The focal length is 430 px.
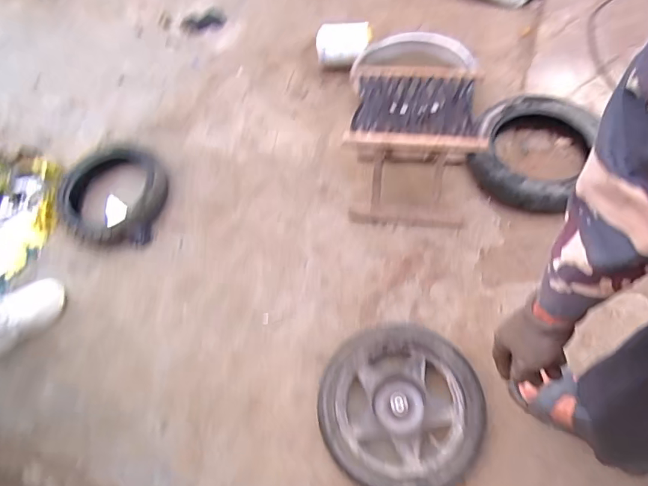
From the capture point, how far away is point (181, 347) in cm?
108.3

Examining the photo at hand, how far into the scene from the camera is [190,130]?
4.647ft

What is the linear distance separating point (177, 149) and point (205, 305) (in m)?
0.56

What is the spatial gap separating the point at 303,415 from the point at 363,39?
4.031 ft

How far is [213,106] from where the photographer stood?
1.42m

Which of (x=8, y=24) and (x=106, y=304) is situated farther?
(x=8, y=24)

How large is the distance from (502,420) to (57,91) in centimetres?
197.5

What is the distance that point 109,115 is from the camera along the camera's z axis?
1584 millimetres

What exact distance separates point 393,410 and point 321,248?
461mm

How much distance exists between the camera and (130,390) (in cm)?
105.7

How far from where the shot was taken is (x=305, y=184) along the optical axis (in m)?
1.25

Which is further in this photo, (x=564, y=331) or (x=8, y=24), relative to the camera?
(x=8, y=24)

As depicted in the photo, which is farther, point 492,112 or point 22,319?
point 492,112

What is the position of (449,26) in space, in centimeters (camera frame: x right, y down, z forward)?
(47.8, -82.0, 163.7)

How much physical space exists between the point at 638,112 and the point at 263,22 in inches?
62.59

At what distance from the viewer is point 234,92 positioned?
56.20 inches

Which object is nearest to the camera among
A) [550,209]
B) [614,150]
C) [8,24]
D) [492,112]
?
[614,150]

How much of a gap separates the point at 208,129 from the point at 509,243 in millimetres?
990

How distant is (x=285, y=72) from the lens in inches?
63.64

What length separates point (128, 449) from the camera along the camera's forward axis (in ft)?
3.34

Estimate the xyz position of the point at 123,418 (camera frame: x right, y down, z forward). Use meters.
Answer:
(-0.483, 0.424, 1.039)

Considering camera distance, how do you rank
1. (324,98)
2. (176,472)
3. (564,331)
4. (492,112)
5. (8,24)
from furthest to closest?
(8,24), (324,98), (492,112), (176,472), (564,331)

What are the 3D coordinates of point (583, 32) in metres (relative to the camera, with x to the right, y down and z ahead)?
(0.831, -0.673, 1.383)
